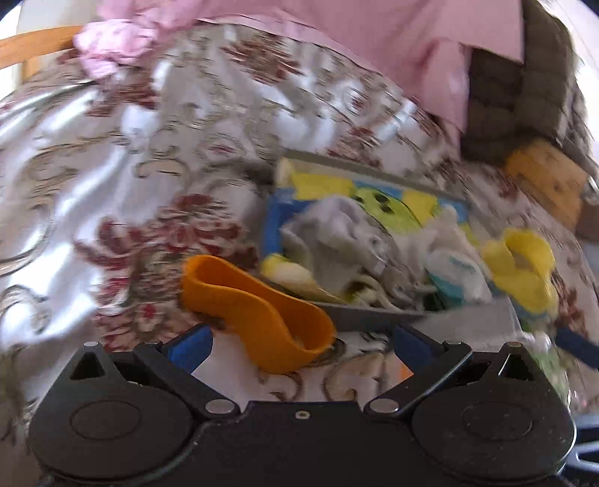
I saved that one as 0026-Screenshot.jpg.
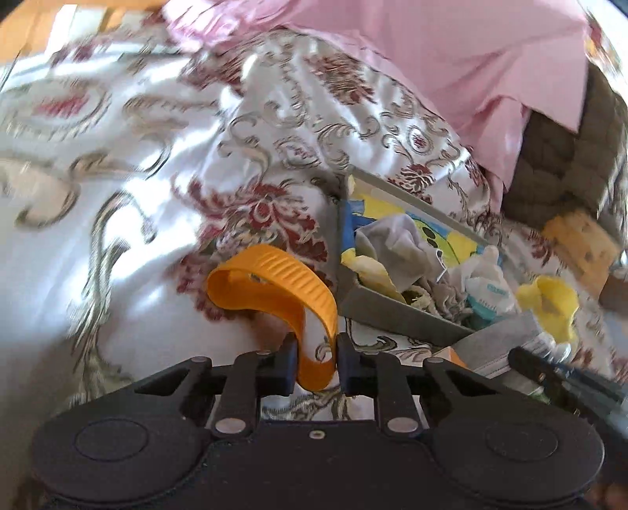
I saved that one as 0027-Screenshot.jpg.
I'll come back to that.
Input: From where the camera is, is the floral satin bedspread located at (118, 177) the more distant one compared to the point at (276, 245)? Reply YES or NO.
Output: NO.
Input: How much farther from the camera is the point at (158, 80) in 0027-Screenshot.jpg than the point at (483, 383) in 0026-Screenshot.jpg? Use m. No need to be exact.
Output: 0.15 m.
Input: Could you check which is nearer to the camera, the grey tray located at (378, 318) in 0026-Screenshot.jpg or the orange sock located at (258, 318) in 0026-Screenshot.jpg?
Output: The orange sock.
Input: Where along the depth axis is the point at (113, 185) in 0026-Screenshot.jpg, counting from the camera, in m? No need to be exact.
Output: 0.19 m.
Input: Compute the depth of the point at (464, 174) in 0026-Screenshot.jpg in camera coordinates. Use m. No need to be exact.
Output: 0.56 m.
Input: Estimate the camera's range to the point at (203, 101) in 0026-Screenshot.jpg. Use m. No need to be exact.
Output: 0.33 m.
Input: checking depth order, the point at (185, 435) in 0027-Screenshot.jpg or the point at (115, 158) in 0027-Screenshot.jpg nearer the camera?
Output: The point at (185, 435) in 0027-Screenshot.jpg.
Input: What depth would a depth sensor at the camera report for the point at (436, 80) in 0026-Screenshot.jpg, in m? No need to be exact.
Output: 0.54 m.
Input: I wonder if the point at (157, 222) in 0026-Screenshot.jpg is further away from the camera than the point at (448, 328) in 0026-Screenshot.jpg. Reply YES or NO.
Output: YES.
